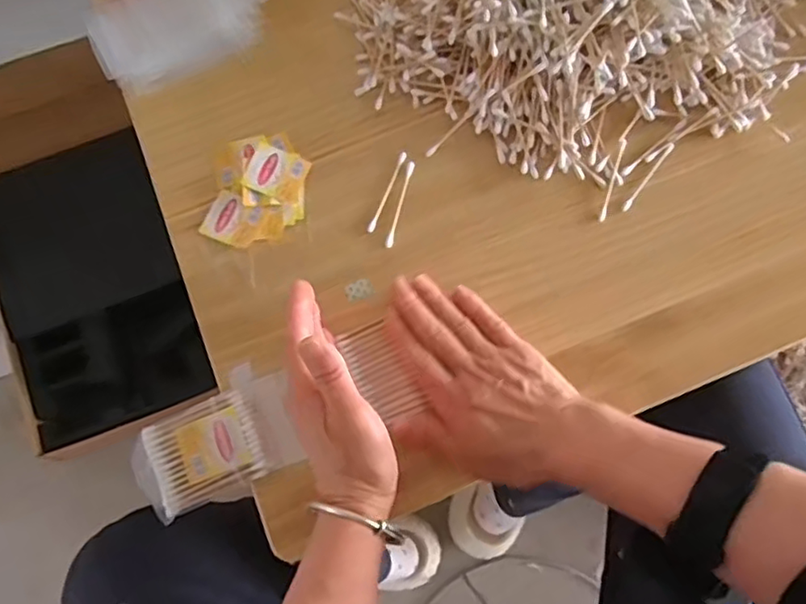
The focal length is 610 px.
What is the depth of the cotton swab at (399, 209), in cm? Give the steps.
Edge pixels: (412, 160), (387, 248)
Real size ≈ 7.2 cm
Size in the image = sqrt((412 - 387)^2 + (248 - 160)^2) = 91 px
Distance = focal length * real size / size in the image = 610 * 7.2 / 91 = 48.3 cm
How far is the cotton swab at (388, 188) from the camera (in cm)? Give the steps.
Edge pixels: (405, 151), (368, 233)
Real size ≈ 7.2 cm
Size in the image = sqrt((405 - 368)^2 + (233 - 151)^2) = 90 px
Distance = focal length * real size / size in the image = 610 * 7.2 / 90 = 48.8 cm
